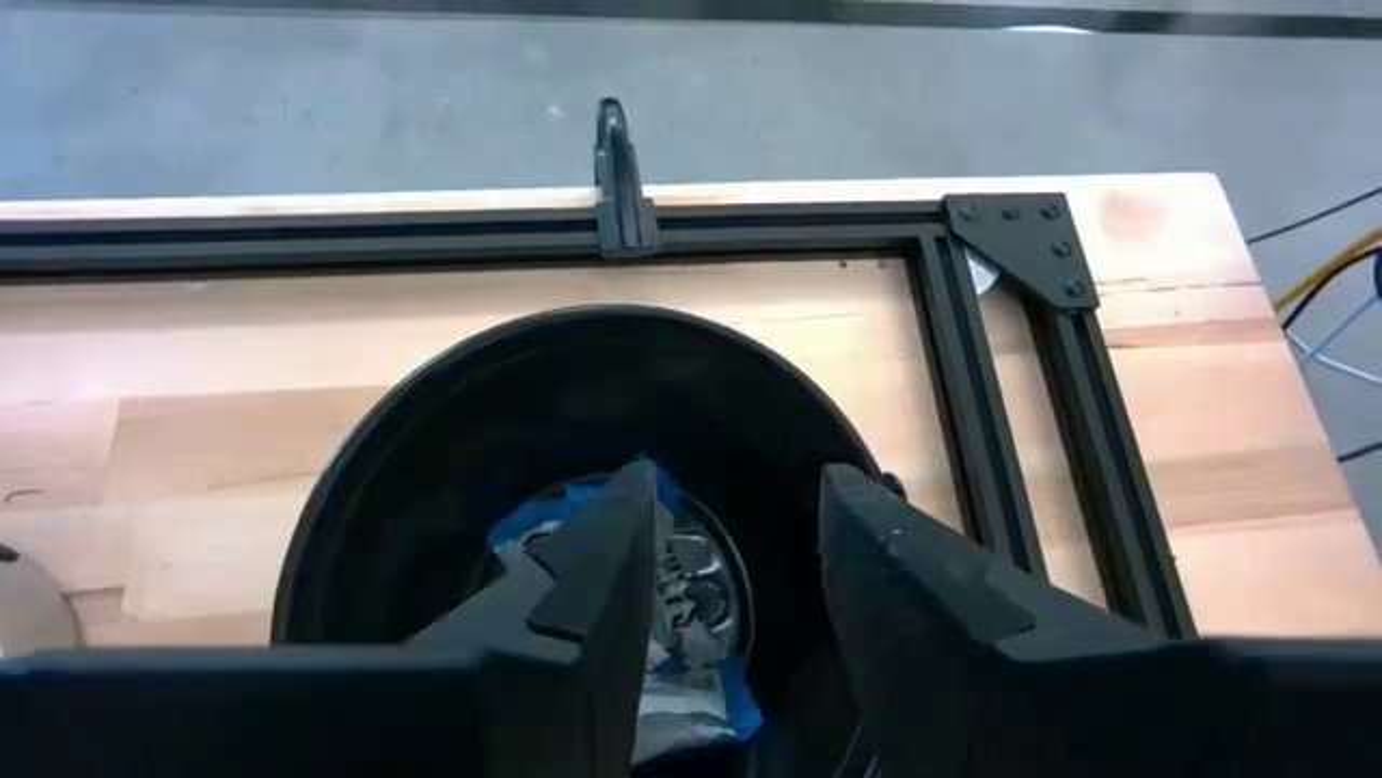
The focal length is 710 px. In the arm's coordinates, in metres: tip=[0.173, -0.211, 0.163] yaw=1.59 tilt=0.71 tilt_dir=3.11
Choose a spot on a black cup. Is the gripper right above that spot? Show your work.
Black cup: pixel (435, 433)
Going straight down, the gripper lands at: (697, 584)
Error right in the picture ~ -0.075 m
Error up in the picture ~ 0.033 m
Picture right, in the arm's axes = (cos(yaw), sin(yaw)) = (cos(1.59), sin(1.59)) = (-0.019, 1.000)
Picture up, in the arm's axes = (-sin(yaw), cos(yaw)) = (-1.000, -0.019)
Move = error right * picture right + error up * picture up = -0.075 * (-0.019, 1.000) + 0.033 * (-1.000, -0.019) = (-0.032, -0.076) m
Goal = tip + move = (0.173, -0.211) + (-0.032, -0.076) = (0.141, -0.287) m
Length of the move = sqrt((-0.032)**2 + (-0.076)**2) = 0.082 m
Lined up (within 0.02 m)? 0.082 >= 0.02, so no
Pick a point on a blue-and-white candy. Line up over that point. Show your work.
Blue-and-white candy: pixel (689, 584)
Going straight down, the gripper lands at: (697, 584)
Error right in the picture ~ -0.002 m
Error up in the picture ~ 0.000 m
Picture right, in the arm's axes = (cos(yaw), sin(yaw)) = (cos(1.59), sin(1.59)) = (-0.019, 1.000)
Picture up, in the arm's axes = (-sin(yaw), cos(yaw)) = (-1.000, -0.019)
Move = error right * picture right + error up * picture up = -0.002 * (-0.019, 1.000) + 0.000 * (-1.000, -0.019) = (0.000, -0.002) m
Goal = tip + move = (0.173, -0.211) + (0.000, -0.002) = (0.173, -0.213) m
Length of the move = sqrt(0.000**2 + (-0.002)**2) = 0.002 m
Lined up to begin with (within 0.02 m)? 0.002 < 0.02, so yes
